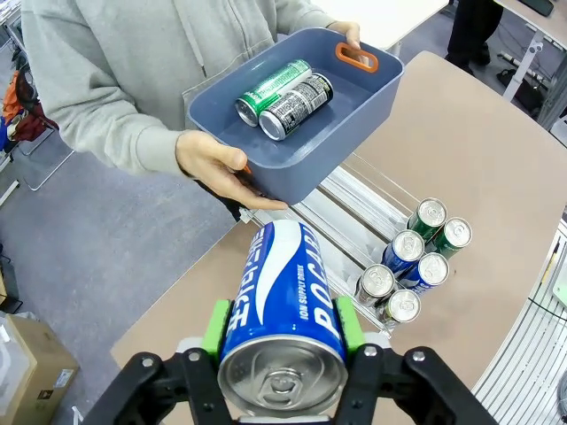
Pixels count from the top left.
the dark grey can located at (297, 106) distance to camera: 451 millimetres
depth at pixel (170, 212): 1703 millimetres
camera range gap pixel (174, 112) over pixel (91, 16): 187 millimetres
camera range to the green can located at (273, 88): 460 millimetres
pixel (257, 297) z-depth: 123 millimetres
